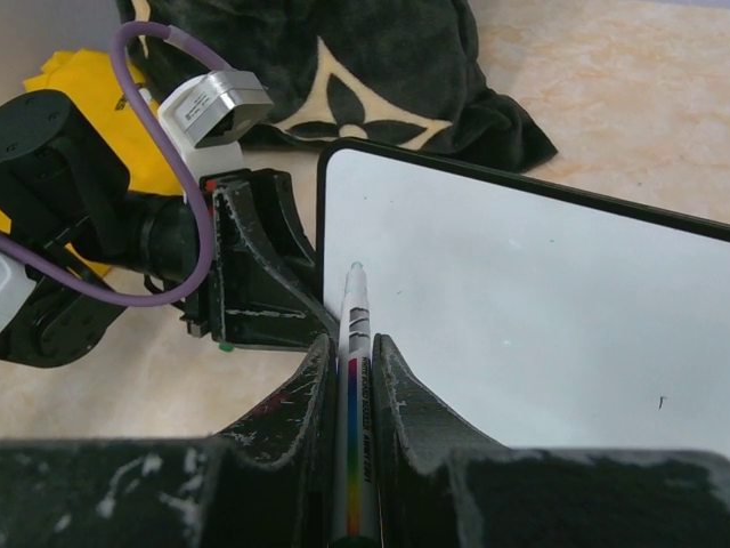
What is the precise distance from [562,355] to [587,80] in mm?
363

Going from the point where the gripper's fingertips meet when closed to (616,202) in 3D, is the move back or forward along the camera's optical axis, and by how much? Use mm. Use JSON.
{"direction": "forward", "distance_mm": 49}

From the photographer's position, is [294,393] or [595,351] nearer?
[294,393]

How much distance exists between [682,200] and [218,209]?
14.52 inches

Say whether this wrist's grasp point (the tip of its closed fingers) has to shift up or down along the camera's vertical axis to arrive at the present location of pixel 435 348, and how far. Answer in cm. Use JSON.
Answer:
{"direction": "down", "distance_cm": 2.1}

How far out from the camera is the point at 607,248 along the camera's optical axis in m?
0.208

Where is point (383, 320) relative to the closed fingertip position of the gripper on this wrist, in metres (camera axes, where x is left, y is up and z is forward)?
(-0.013, -0.006, 0.141)

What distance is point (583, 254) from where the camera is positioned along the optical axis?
0.214 m

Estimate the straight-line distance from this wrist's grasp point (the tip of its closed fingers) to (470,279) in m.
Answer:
0.115

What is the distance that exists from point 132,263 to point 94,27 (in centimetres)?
49.9

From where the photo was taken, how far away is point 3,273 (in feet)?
0.885

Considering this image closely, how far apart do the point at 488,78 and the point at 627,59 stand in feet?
0.451

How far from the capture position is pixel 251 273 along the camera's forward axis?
0.977 ft

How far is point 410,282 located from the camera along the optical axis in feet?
0.882

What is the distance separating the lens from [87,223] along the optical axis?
296 mm

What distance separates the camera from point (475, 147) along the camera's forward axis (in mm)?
455

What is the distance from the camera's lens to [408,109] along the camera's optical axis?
0.431m

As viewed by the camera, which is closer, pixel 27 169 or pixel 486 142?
pixel 27 169

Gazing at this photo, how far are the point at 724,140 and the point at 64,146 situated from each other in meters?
0.502

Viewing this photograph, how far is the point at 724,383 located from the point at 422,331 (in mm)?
142

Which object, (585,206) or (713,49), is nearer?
(585,206)

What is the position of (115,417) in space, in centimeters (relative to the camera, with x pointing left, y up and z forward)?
(21.1, -12.2, 41.8)

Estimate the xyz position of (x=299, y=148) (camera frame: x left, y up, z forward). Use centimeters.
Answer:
(6.9, 13.2, 52.2)

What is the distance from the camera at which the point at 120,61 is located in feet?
0.761

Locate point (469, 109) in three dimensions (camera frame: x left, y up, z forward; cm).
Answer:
(-9.8, 15.4, 46.1)

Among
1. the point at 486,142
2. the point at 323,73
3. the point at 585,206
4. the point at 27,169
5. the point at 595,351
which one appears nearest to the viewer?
the point at 585,206

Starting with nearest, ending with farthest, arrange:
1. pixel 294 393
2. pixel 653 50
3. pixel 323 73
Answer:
pixel 294 393
pixel 323 73
pixel 653 50
